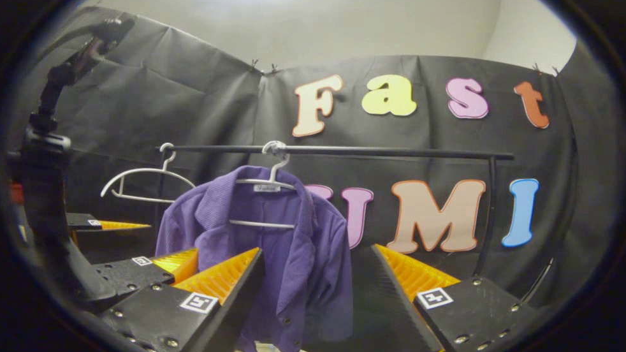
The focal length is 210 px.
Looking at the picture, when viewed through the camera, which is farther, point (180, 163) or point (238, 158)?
point (238, 158)

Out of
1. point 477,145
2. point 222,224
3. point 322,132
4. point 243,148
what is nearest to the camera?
point 222,224

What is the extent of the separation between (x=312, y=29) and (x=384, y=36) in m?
0.47

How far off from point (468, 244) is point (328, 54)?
4.398ft

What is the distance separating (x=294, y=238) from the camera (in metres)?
0.37

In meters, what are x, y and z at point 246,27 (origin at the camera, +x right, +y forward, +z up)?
(-0.506, 1.061, 1.246)

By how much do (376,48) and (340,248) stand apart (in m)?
1.16

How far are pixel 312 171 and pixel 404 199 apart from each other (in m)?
0.40

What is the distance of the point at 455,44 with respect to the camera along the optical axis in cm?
69.0

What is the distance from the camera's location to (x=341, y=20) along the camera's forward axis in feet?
2.99

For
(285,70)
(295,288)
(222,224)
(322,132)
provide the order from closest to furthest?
(222,224) → (295,288) → (322,132) → (285,70)

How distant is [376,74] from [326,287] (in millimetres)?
1021

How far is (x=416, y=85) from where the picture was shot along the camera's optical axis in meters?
0.75

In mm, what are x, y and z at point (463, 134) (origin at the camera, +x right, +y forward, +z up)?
(593, 626, 174)

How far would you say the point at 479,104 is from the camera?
0.61 meters

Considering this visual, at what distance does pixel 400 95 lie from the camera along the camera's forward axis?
0.77 m

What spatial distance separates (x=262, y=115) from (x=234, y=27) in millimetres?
940

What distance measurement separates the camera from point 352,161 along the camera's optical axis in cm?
78.4

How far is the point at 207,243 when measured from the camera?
0.859ft

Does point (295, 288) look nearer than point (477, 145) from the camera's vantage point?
Yes

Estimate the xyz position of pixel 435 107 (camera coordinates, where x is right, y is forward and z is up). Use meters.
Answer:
(0.518, 0.701, 0.321)

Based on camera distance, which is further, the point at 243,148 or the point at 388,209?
the point at 388,209

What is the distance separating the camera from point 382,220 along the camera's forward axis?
689 millimetres
